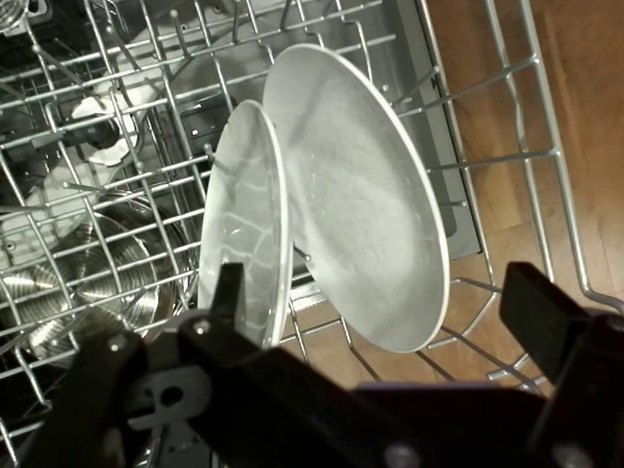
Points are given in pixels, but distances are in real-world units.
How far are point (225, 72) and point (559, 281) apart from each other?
38.61 inches

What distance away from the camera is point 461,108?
1030mm

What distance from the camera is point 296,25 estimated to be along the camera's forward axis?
1.261 ft

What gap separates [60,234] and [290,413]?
14.70 inches

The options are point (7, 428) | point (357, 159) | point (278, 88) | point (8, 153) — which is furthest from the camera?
point (7, 428)

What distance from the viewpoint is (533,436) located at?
0.251 feet

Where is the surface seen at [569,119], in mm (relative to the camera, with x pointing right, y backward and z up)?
(555, -1064, 249)

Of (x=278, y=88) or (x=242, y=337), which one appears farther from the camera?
(x=278, y=88)

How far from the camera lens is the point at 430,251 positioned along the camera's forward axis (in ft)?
0.77

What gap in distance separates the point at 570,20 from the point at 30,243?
1124 mm

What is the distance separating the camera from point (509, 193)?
3.490 feet

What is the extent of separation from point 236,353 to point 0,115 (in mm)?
352

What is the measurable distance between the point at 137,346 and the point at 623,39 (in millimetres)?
1274

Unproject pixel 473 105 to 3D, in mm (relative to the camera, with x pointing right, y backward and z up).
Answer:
(342, -1032, 273)

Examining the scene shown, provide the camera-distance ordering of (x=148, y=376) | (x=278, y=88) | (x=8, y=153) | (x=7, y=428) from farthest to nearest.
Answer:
(x=7, y=428) > (x=8, y=153) > (x=278, y=88) > (x=148, y=376)

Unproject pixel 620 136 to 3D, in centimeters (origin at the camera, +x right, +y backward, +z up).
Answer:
(67.5, -108.3, 21.5)

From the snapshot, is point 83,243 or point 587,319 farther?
point 83,243

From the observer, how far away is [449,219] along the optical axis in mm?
812

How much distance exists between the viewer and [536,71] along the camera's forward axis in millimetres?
267

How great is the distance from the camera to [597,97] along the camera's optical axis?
106.8 cm

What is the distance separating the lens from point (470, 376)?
1082mm

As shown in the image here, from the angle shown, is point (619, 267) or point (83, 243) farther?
point (619, 267)

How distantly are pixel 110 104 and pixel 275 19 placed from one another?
0.504ft
